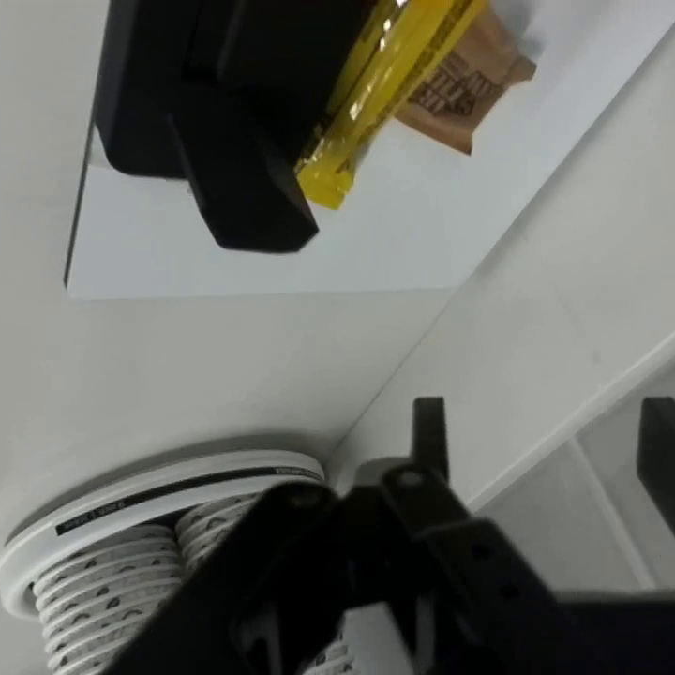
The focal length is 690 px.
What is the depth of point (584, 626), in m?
0.09
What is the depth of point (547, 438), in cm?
34.8
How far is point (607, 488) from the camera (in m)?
0.34
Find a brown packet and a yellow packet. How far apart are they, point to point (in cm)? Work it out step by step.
Brown packet: pixel (485, 67), depth ~ 22.6 cm
Yellow packet: pixel (414, 29), depth ~ 20.1 cm
Gap across the image ~ 2.3 cm
Depth gap = 22.6 - 20.1 = 2.5 cm
Distance = sqrt(gap across the image**2 + depth gap**2) = sqrt(2.3**2 + 2.5**2) = 3.4 cm
